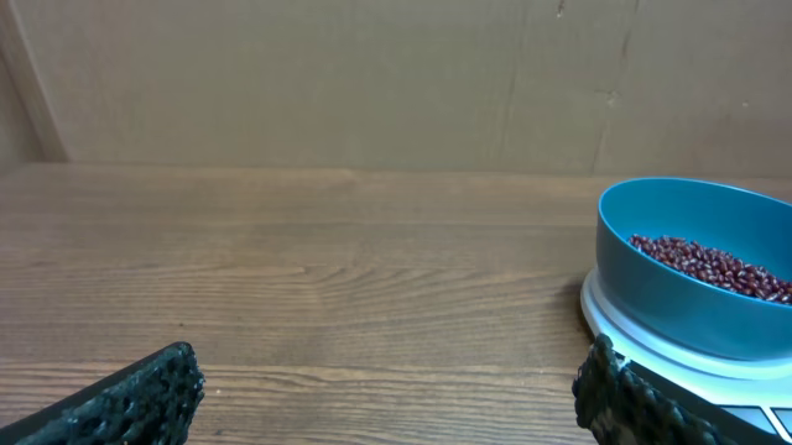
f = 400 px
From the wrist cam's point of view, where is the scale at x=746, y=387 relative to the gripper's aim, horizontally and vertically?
230 millimetres to the right / 140 millimetres down

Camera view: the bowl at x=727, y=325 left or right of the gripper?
right

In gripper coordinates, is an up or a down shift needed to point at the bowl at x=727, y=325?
down

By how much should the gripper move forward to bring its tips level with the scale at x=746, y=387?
about 117 millimetres

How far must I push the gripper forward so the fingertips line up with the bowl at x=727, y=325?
about 113 millimetres

